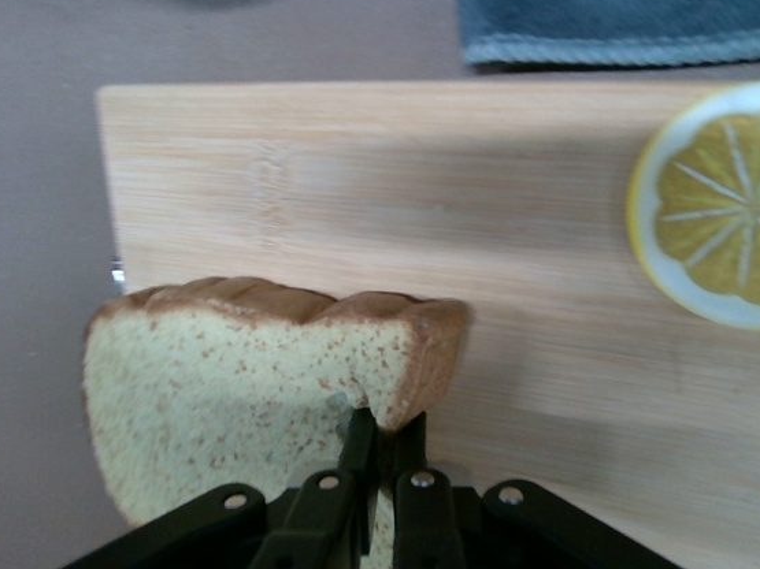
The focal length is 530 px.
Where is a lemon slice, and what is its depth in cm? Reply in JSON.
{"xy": [742, 208], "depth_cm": 12.5}
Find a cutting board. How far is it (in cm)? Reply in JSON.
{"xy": [705, 437], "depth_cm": 14.2}
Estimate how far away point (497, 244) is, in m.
0.149
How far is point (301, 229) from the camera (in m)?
0.169
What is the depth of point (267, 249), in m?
0.175
